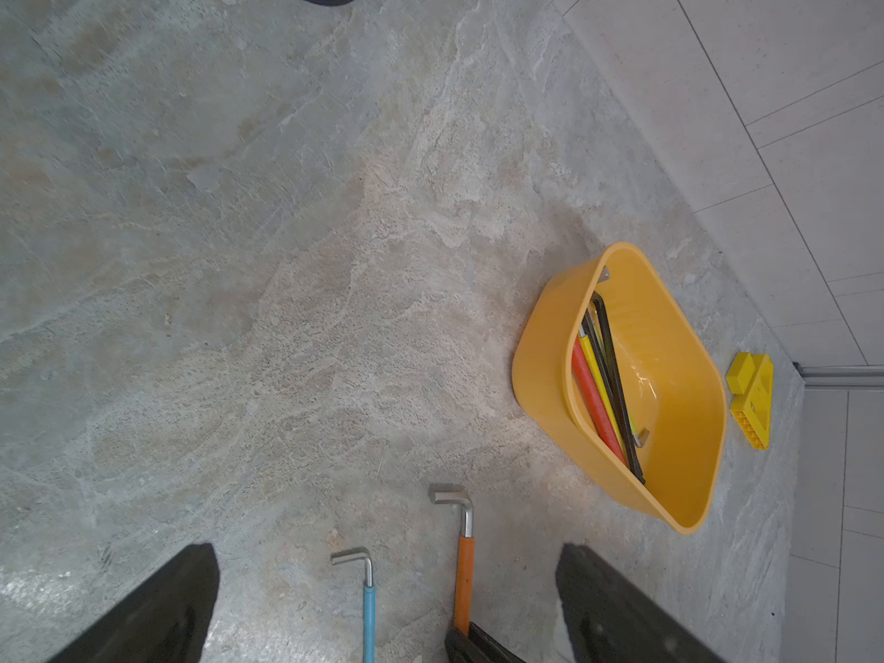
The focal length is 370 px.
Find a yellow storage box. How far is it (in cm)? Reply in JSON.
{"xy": [671, 376], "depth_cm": 40.1}
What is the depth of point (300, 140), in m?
0.242
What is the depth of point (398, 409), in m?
0.265
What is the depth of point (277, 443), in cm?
22.3
